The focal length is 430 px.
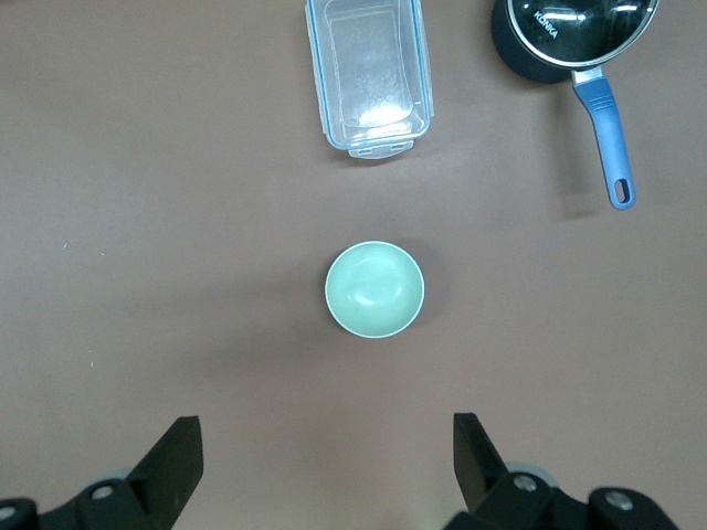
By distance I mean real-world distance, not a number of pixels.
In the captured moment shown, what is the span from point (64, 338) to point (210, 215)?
12.01 inches

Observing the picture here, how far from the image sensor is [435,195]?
1.981 ft

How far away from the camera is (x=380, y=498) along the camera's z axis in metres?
0.664

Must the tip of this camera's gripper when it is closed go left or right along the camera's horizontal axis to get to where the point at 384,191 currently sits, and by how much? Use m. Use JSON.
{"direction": "right", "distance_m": 0.052}

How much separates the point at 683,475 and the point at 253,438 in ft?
2.137

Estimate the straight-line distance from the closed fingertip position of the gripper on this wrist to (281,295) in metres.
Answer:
0.480

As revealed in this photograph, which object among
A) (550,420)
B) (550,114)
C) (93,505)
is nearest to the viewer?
(93,505)

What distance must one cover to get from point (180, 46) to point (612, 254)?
2.210 ft

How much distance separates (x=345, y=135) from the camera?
536mm

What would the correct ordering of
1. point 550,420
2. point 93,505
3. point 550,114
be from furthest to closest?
point 550,420
point 550,114
point 93,505

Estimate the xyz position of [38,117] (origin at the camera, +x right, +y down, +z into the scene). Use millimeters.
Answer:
(-461, -217, 614)

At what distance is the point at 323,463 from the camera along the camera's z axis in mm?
661

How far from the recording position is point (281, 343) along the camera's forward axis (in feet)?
2.106

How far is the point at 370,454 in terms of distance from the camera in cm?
65.6

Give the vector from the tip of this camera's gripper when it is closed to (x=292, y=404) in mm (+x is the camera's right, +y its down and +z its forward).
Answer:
(-87, 151, 488)

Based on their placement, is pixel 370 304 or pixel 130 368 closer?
pixel 370 304

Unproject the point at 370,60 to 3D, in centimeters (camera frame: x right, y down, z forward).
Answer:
(1.8, -25.4, 52.4)

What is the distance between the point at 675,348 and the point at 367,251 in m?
0.468

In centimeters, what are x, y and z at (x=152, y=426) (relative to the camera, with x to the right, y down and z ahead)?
(-32.0, 25.2, 66.8)

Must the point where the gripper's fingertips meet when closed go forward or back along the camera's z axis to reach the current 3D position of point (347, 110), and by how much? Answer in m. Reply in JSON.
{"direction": "forward", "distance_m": 0.368}

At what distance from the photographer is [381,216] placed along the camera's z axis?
0.612m

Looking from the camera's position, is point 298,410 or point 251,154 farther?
point 298,410

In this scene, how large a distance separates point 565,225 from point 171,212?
565 mm

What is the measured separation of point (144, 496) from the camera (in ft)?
0.368

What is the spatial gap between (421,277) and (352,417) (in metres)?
0.245

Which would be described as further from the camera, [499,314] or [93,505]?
[499,314]

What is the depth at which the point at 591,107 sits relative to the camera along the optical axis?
1.671 ft
